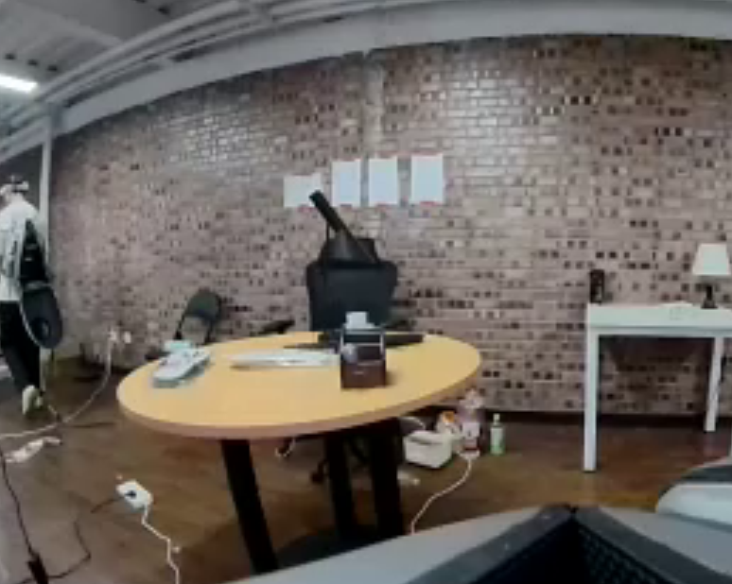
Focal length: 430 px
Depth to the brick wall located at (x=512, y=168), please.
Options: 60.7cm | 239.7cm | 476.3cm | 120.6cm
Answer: 239.7cm
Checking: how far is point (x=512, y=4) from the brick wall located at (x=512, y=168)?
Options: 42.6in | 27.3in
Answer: 42.6in
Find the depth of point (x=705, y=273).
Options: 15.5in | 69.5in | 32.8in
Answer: 69.5in
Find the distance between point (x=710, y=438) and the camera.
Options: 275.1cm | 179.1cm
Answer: 179.1cm
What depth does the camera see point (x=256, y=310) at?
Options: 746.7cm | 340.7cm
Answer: 340.7cm
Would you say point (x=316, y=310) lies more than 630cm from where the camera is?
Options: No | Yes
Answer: No
